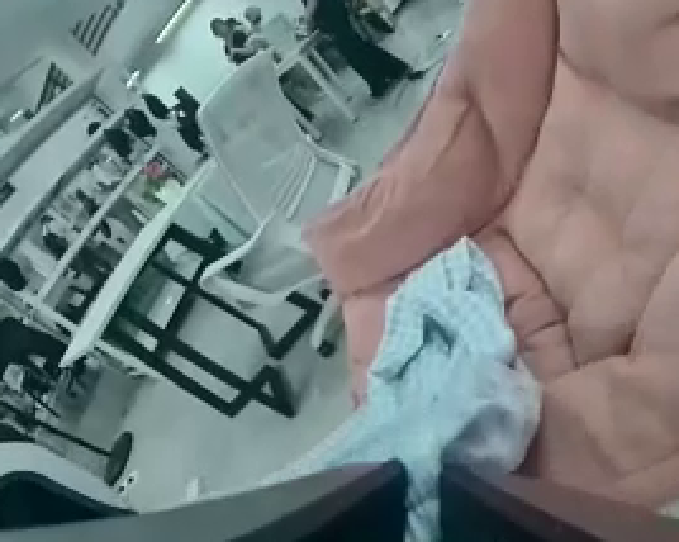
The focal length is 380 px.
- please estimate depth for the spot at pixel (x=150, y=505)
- Roughly 72.9 in.
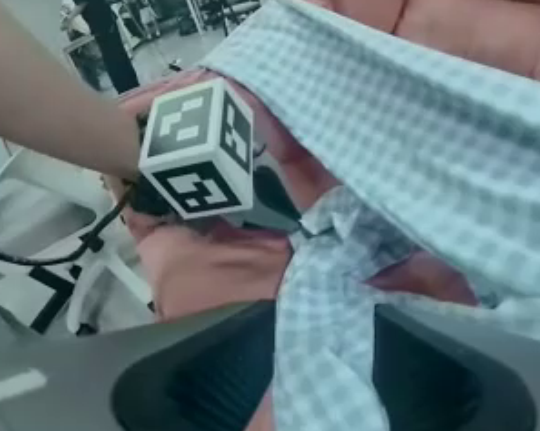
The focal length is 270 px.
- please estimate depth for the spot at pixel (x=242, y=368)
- Roughly 3.8 in.
